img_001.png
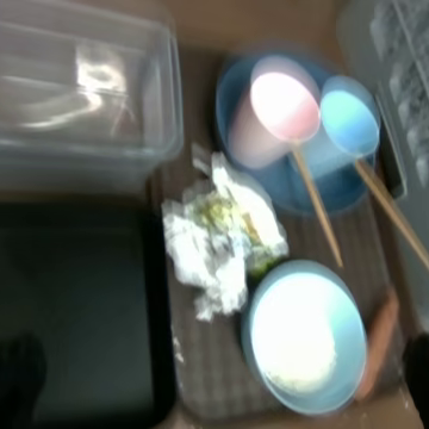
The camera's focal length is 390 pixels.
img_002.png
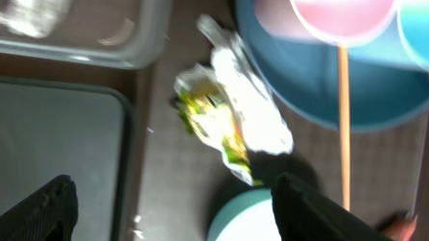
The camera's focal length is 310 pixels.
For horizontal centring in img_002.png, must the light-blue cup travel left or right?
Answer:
left
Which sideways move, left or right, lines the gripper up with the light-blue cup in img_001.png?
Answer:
right
